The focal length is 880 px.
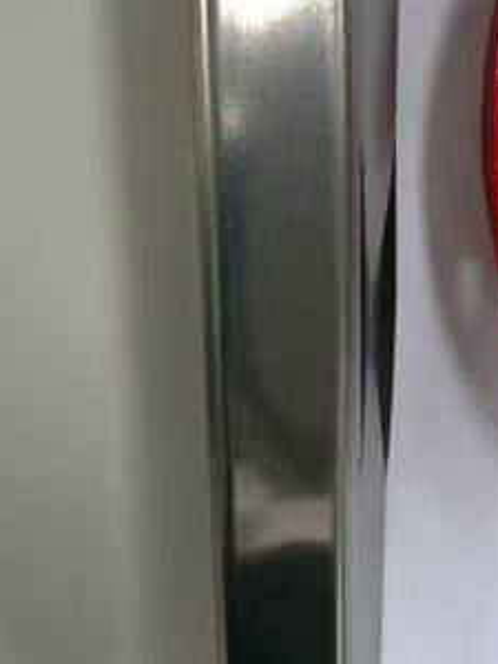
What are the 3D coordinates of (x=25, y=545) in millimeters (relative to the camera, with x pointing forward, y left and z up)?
(108, 28, -27)

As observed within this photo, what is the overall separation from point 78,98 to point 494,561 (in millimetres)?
80

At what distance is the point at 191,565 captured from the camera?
0.111 meters

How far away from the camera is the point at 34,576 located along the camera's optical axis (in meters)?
0.109

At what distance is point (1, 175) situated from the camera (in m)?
0.102

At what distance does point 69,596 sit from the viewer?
11.0cm

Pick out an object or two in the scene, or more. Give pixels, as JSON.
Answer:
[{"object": "metal tray", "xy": [277, 415]}]

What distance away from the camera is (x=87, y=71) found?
0.102 m

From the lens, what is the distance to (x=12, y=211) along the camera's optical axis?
0.337 feet

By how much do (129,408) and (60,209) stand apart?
0.024 meters

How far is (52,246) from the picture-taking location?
0.341 feet

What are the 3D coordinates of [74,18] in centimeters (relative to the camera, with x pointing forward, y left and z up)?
(10.2, 1.9, 3.4)

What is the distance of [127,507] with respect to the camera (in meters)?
0.109
